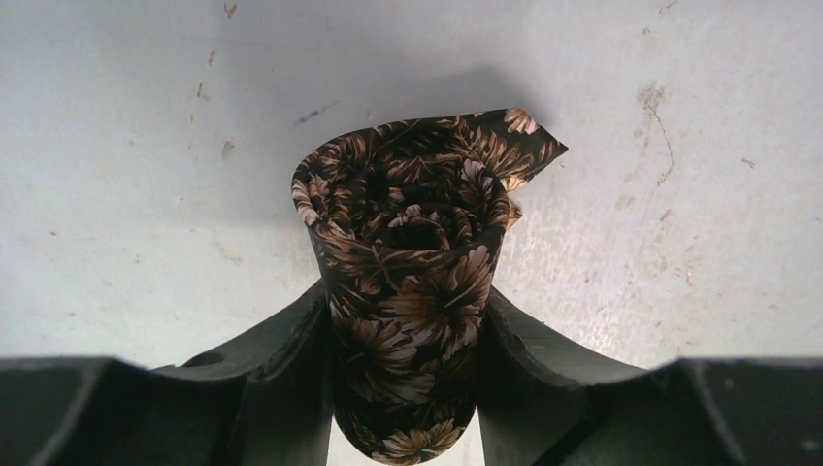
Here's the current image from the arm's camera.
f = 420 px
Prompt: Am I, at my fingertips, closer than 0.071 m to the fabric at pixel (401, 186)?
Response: yes

